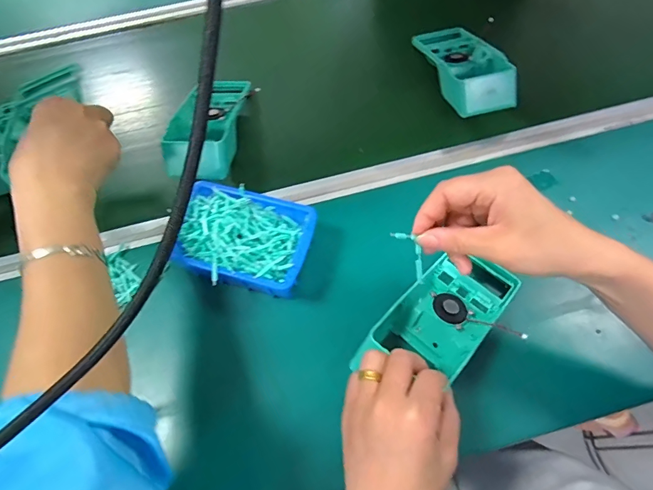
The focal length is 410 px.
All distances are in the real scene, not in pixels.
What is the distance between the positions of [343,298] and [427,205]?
163 millimetres

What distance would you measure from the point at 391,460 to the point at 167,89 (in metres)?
0.709

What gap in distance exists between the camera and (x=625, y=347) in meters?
0.395

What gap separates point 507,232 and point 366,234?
0.197m

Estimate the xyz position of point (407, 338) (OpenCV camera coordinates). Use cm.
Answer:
(8.2, 9.5, 41.1)

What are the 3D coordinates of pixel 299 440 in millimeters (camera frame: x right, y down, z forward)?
(-24, 175, 363)

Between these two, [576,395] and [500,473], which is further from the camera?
[500,473]

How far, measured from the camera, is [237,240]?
0.407 m

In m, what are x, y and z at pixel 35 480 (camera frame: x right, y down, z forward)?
(-0.144, 0.116, 0.200)

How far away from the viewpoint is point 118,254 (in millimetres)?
467

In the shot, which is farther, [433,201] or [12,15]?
[12,15]

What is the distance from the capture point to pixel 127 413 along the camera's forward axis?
24.6cm

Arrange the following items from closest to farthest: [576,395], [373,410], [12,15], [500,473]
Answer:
[373,410], [576,395], [500,473], [12,15]

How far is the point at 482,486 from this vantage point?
1.558 feet

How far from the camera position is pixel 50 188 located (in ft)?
0.999

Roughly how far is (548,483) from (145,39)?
876mm

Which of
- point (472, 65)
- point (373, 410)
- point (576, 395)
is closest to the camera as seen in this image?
point (373, 410)

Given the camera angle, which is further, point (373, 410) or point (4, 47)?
point (4, 47)

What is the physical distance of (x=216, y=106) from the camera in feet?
1.811

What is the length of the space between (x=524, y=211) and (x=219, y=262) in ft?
0.895

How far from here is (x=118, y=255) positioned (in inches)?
18.36

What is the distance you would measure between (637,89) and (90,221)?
37.71 inches

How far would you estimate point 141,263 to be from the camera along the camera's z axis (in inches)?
18.29
